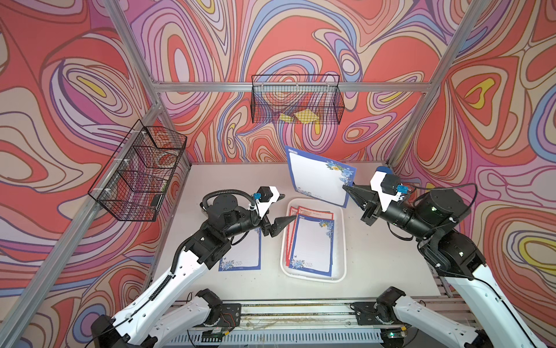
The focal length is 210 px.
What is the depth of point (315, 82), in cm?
92.8
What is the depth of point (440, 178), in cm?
88.0
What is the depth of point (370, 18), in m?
0.760
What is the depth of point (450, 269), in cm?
40.4
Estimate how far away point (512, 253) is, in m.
0.610
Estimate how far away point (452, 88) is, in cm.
82.2
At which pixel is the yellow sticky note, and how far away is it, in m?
(305, 116), 0.926 m
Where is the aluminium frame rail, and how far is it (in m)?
(157, 86), 0.890 m
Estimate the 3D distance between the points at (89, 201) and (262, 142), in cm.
76.5
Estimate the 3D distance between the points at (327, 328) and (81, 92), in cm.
105.6
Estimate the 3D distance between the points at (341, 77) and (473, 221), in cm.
73.3
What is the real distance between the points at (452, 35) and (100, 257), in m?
1.431
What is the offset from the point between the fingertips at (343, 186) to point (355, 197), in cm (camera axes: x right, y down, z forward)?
2.8, 2.7, -0.6
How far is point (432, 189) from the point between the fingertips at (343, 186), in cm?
18.4
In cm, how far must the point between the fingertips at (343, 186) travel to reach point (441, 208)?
20.4
